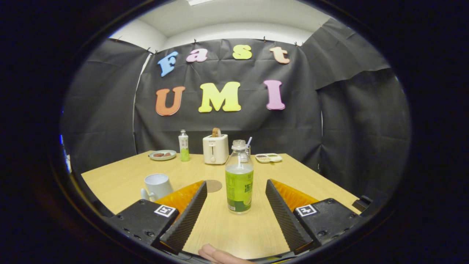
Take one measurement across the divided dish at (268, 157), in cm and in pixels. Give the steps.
True size ≈ 15.8 cm
Edges: (255, 158), (281, 157)
Apparent size = sqrt((281 - 255)^2 + (158 - 157)^2) = 26 px
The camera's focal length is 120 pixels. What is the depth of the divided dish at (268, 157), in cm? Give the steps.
Distance = focal length * true size / apparent size = 120 * 15.8 / 26 = 72.9 cm
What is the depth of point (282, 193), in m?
0.106
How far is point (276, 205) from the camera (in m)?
0.094
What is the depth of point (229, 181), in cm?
22.1
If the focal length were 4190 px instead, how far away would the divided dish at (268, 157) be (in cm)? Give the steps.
Distance = focal length * true size / apparent size = 4190 * 15.8 / 26 = 2546.2 cm
